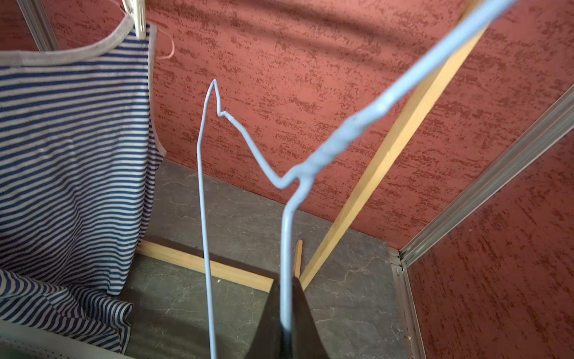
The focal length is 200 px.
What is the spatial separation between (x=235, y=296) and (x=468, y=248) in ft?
1.825

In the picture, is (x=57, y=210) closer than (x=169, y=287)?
Yes

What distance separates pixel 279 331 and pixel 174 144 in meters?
0.721

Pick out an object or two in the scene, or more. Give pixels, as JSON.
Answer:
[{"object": "blue hanger", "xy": [287, 223]}]

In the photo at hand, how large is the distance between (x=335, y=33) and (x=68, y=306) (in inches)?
24.62

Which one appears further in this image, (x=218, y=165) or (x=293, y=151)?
(x=218, y=165)

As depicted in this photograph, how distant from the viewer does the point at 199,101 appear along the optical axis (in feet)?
1.811

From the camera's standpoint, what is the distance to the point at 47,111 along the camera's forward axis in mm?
233

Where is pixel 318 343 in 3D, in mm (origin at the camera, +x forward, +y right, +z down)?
(62, 11, 48)

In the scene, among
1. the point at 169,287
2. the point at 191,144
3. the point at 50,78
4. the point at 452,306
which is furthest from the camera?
the point at 191,144

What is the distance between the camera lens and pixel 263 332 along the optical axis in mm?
64

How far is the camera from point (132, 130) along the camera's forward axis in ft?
1.083

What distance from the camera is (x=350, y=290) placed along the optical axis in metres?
0.518

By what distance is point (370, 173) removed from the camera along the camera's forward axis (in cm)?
24.2

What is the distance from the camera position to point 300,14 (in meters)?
0.386

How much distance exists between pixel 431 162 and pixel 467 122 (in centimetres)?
10.2

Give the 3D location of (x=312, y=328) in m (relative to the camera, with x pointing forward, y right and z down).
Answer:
(0.067, 0.010, 0.047)

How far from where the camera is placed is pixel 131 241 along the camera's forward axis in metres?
0.378
